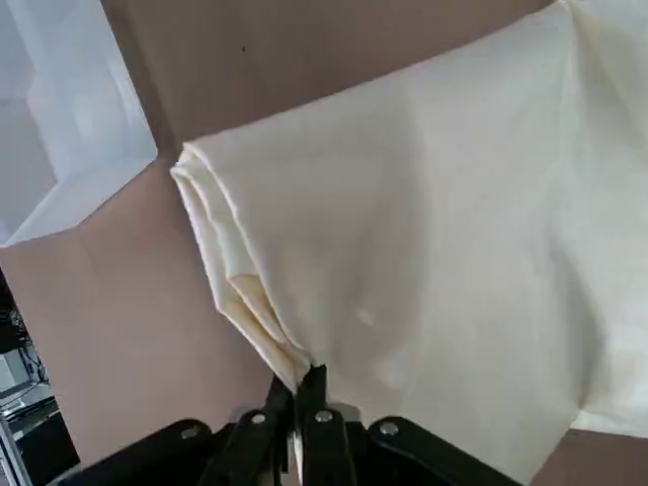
Operator: Checking: how far is the cloth seen at x=406, y=244 from my camera right now? Give it in inches. Just the number.
Robot: 7.5
Operator: How far apart, point to point, are the cloth seen at x=406, y=244 and the surface at x=611, y=95? Give it in inches. Just the number.
Robot: 5.5
Operator: Where along the depth axis is the surface at x=524, y=360, counting from the camera? Give it in inches. Just the number.
Robot: 9.3
Operator: Hey, which is nearer the camera, the surface at x=611, y=95 or the surface at x=172, y=372?
Robot: surface at x=611, y=95
Operator: Distance from the surface at x=160, y=133 to the surface at x=524, y=360? Give it in inches. Just the number.
Robot: 16.7
Operator: Please estimate how far the surface at x=183, y=344 lies from the surface at x=172, y=372. Give it in inches. Just the number.
Robot: 2.7
Operator: Depth check: which is nearer the camera, the surface at x=342, y=276 or the surface at x=557, y=468?
Robot: surface at x=342, y=276
Operator: Which one is farther, camera-wise: the surface at x=183, y=344 or the surface at x=160, y=133?
Robot: surface at x=183, y=344
